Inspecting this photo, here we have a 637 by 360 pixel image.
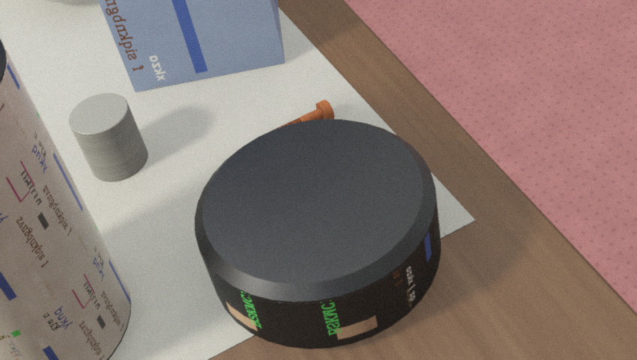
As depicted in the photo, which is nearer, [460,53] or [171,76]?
[171,76]

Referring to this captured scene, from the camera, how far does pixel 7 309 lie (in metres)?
0.28

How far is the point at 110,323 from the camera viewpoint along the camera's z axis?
31.4 centimetres

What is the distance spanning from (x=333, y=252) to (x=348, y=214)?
0.02 m

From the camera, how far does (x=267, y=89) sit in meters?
0.41

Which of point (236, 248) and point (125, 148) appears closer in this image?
point (236, 248)

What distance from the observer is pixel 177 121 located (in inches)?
16.06

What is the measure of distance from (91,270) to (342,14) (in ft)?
0.66

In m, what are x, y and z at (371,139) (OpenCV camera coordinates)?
(0.019, -0.015, 0.328)

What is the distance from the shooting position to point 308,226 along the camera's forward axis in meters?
0.30

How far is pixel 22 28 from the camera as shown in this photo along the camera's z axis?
1.579ft

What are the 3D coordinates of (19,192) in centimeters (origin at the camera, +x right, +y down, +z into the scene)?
(-8.5, 0.4, 26.0)

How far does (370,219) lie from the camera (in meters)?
0.30

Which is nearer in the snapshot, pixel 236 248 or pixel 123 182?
pixel 236 248

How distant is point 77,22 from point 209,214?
8.13 inches

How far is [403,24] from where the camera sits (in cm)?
171.0

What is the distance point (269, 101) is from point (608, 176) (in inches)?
41.90

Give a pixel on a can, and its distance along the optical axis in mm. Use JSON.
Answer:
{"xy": [320, 232], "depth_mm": 301}
